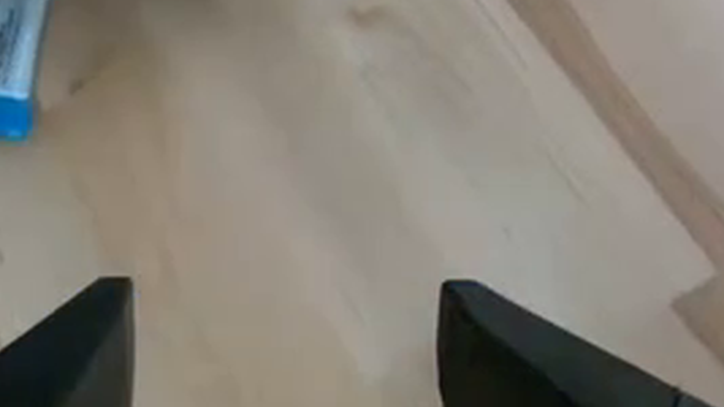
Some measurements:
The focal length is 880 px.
### Camera-to-spot at pixel (288, 362) range? Answer in millimeters. Format: JSON
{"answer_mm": 240}

### I'm wondering how far the spot at pixel (128, 229) is from the spot at pixel (207, 242). Answer in millimeters. Format: JSON
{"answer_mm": 25}

### What distance separates the spot at pixel (549, 267) from the camera? Answer in millimeters. Format: JSON
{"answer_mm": 232}

### Estimate the distance that separates the spot at pixel (549, 267) and the spot at pixel (226, 383). Answer in millimeters. Format: JSON
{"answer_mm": 90}

### Estimate the camera's range to the spot at pixel (207, 242). Answer in millimeters. Format: JSON
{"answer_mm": 250}

### How far off is the spot at pixel (1, 324) from whoever took this picture? Answer in millimeters. Format: JSON
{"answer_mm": 258}

### Quick check: how far is the spot at pixel (1, 324) from the spot at pixel (578, 264)? Answer in millimeters. Format: JSON
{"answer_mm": 166}

